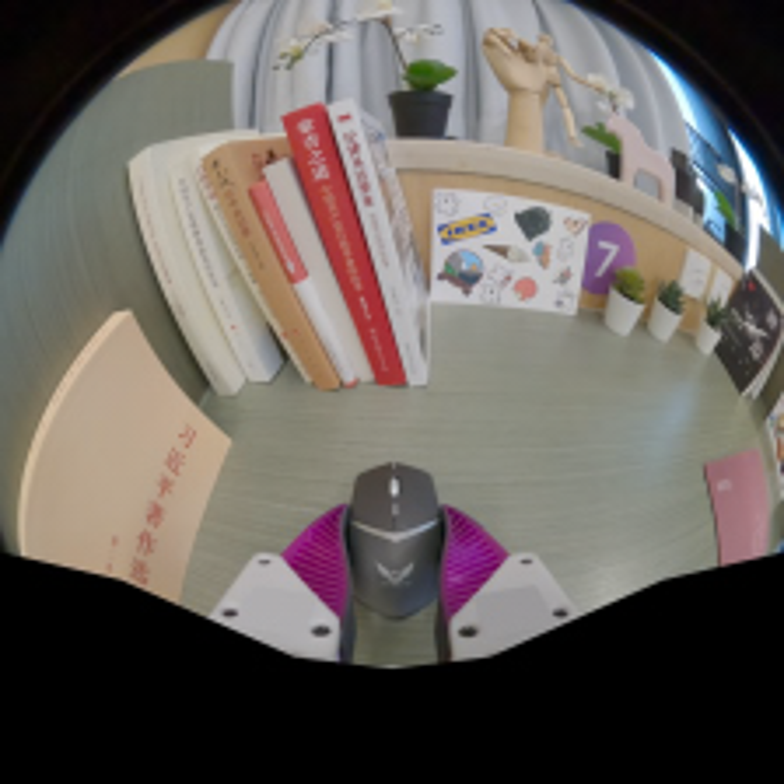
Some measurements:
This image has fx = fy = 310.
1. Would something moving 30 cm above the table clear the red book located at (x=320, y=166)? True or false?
true
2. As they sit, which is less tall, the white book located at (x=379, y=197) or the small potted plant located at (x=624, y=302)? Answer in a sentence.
The one that's less tall is the small potted plant.
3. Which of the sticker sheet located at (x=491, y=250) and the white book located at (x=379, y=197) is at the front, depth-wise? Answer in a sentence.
Of the sticker sheet located at (x=491, y=250) and the white book located at (x=379, y=197), the lower depth value goes to the white book.
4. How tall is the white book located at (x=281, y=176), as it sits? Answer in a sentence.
The white book located at (x=281, y=176) stands 19.9 cm high.
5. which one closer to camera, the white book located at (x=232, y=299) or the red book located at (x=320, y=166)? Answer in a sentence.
When the white book located at (x=232, y=299) and the red book located at (x=320, y=166) are compared by distance to the camera, the closer is the red book.
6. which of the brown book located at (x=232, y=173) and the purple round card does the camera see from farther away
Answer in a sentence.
Of the brown book located at (x=232, y=173) and the purple round card, the one with the larger depth is the purple round card.
